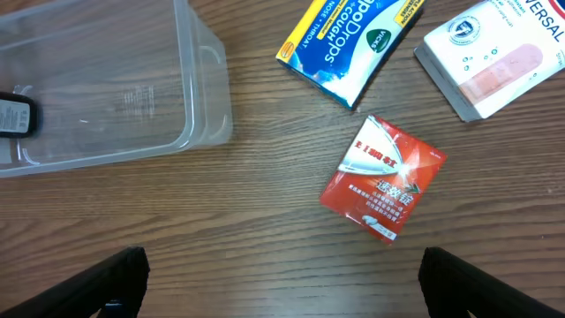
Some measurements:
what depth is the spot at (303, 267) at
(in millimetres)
It's 284 millimetres away.

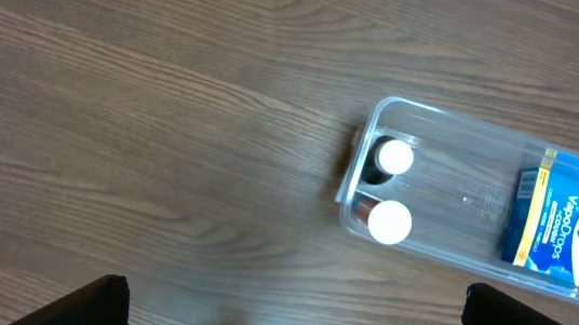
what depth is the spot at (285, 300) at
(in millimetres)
It's 407 millimetres away.

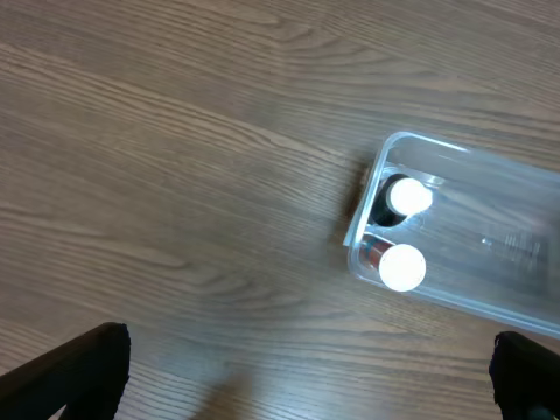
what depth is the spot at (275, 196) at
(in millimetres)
It's 415 millimetres away.

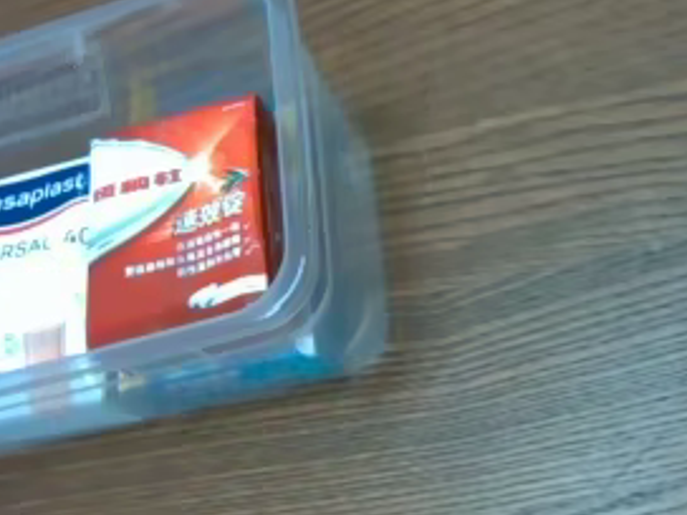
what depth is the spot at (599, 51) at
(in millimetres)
It's 341 millimetres away.

